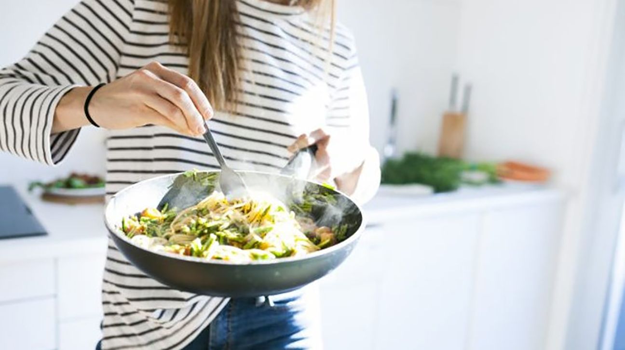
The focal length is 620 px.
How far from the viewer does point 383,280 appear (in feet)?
5.79

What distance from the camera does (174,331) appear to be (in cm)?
85

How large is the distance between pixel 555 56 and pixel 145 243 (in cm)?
184

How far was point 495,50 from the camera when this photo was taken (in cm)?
230

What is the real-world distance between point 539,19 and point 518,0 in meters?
0.11

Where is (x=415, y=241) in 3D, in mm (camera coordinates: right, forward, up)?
(300, 1805, -194)

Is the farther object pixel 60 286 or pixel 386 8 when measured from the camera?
pixel 386 8

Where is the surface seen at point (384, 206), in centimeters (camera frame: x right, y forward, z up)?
(20, 171, -9)

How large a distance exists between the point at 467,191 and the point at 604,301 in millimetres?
645

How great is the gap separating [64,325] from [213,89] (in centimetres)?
71

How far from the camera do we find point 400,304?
6.00 ft

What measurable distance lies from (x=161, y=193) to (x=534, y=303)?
1763mm

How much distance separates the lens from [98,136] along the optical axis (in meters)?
1.75

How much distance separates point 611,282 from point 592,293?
0.24 ft

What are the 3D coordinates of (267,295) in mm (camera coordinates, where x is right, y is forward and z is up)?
(-43, 604, -117)

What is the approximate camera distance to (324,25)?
98cm

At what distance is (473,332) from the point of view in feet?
6.66

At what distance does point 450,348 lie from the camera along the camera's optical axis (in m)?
2.00

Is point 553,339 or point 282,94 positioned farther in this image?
point 553,339

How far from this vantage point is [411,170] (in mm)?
2033

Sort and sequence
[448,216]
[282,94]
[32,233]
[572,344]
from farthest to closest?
[572,344] > [448,216] > [32,233] > [282,94]

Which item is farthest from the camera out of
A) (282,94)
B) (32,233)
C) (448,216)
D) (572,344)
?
(572,344)

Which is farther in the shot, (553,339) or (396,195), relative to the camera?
(553,339)
